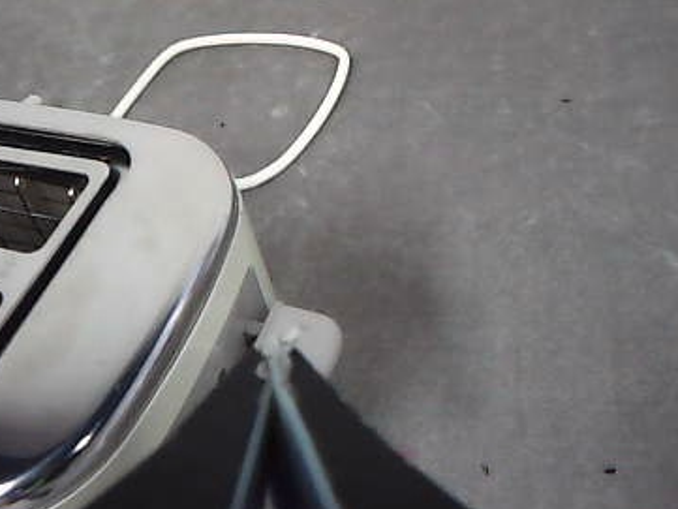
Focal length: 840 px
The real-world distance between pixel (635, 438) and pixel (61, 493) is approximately 10.5 inches.
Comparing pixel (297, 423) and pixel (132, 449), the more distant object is pixel (132, 449).
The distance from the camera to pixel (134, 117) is 23.4 inches.
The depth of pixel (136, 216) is 10.7 inches.
